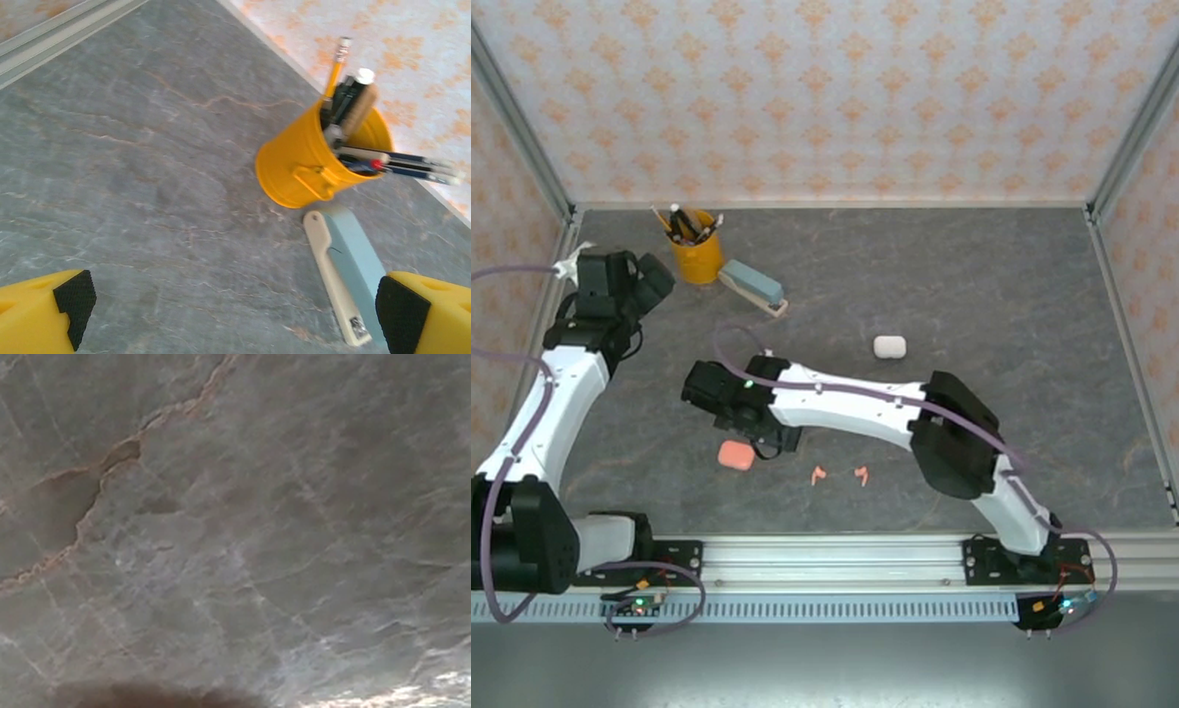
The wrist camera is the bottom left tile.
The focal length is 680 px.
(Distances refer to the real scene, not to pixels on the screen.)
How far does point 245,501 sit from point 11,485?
5.6 centimetres

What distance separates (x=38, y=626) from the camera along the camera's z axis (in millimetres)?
165

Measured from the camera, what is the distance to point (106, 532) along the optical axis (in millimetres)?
157

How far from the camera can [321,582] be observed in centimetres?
14.8

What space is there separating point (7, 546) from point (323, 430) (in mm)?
80

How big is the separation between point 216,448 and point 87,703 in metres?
0.071

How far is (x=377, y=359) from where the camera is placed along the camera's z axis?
137 millimetres

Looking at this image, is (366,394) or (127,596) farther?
(127,596)

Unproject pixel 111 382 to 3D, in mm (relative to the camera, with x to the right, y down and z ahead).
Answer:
(-27, -33, 150)

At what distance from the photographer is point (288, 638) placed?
15.2 centimetres

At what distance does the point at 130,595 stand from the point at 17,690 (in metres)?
0.040

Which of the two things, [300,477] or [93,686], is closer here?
[300,477]

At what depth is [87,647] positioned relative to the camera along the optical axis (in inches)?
6.44

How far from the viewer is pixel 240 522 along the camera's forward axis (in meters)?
0.150

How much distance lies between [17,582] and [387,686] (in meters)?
0.090

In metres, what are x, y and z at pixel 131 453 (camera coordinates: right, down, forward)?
(-0.023, -0.017, 0.152)

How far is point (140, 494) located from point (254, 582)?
1.28 inches

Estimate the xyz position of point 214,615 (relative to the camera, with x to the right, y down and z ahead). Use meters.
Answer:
(-0.005, 0.019, 0.155)

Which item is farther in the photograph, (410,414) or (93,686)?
(93,686)

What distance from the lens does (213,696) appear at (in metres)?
0.159

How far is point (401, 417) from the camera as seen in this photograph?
0.138 meters
